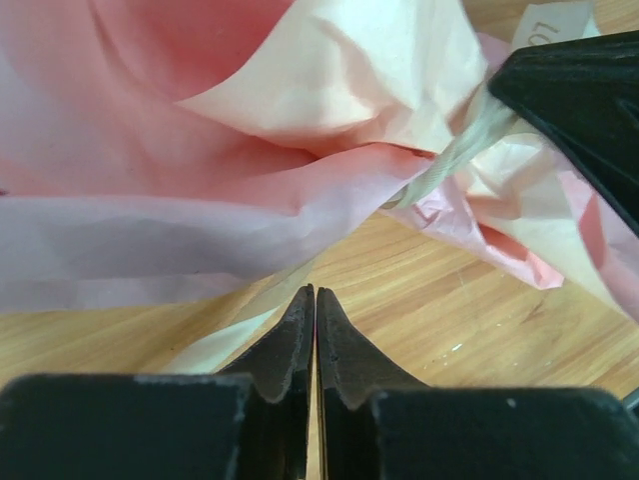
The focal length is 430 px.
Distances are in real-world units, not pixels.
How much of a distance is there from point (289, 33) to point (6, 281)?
4.54 inches

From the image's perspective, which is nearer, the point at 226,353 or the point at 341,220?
the point at 341,220

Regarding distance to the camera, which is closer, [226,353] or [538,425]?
[538,425]

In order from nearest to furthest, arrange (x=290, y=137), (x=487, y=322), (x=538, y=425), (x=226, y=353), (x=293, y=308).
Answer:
(x=538, y=425) < (x=293, y=308) < (x=290, y=137) < (x=226, y=353) < (x=487, y=322)

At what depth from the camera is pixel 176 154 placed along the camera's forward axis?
153mm

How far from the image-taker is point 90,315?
6.36 inches

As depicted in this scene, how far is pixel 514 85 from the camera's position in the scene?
13.7 centimetres

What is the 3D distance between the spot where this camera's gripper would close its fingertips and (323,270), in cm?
5.8

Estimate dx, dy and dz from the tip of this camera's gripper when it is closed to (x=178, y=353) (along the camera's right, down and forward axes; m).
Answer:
(-0.060, 0.030, 0.036)

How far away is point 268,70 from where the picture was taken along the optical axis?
121mm

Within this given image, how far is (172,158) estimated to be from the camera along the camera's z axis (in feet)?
0.501

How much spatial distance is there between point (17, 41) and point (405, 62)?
11.1 cm

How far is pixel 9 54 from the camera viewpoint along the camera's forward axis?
4.87 inches

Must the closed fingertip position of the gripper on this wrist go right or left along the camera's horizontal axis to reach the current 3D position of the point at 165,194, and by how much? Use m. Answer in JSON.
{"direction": "left", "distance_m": 0.054}

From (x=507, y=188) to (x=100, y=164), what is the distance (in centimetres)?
16.0

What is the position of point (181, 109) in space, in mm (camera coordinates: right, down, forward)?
(-48, -45, 149)

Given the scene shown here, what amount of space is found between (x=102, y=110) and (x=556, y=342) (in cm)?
35.8

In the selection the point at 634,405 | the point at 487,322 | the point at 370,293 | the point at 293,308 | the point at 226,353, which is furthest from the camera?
the point at 634,405

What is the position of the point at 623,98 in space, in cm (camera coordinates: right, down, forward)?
(8.6, -4.0, 12.0)

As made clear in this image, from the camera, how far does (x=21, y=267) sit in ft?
0.433

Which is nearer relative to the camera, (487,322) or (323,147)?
(323,147)

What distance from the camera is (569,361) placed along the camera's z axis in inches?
14.62

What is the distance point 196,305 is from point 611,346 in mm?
403

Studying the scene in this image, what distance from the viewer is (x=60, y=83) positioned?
0.431 ft

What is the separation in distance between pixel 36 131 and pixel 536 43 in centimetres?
22.6

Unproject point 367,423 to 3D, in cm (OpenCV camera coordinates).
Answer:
(0.4, 1.6, 3.8)

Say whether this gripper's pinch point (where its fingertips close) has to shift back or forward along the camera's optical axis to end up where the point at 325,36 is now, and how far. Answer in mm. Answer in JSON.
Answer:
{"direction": "back", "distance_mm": 38}
